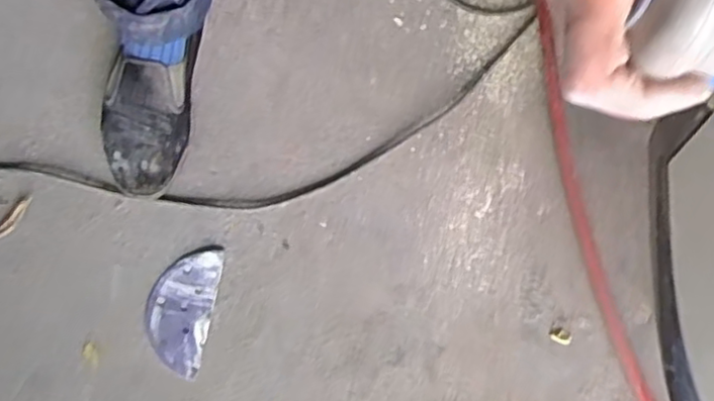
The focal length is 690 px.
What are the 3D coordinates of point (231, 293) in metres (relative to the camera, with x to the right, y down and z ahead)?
(-0.145, 0.107, 0.797)

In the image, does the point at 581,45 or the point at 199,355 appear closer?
the point at 581,45

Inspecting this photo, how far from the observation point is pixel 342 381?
2.551ft

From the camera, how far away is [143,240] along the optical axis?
0.809m

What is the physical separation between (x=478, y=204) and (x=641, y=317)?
0.742ft

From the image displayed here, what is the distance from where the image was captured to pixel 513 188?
83.1cm

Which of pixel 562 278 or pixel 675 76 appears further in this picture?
pixel 562 278

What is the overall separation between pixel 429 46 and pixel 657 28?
648 millimetres

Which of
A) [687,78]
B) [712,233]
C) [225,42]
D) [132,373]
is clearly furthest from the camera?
[225,42]

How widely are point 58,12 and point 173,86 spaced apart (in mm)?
212

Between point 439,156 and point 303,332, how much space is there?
0.864 ft

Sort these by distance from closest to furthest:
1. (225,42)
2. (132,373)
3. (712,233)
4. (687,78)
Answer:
(687,78) → (712,233) → (132,373) → (225,42)

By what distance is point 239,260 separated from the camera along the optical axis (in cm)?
80.3

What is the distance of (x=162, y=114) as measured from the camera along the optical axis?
0.780m

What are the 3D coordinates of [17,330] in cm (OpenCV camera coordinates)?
(-38.0, 14.6, 77.4)

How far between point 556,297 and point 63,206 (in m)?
0.584

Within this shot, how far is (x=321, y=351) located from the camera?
0.784 meters

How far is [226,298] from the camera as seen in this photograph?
0.795 meters

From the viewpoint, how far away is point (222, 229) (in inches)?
32.01

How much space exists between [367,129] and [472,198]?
15.1cm

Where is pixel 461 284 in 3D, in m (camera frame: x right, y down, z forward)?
(0.122, 0.098, 0.809)

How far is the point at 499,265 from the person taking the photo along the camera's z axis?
813mm

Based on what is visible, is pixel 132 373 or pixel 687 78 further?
pixel 132 373
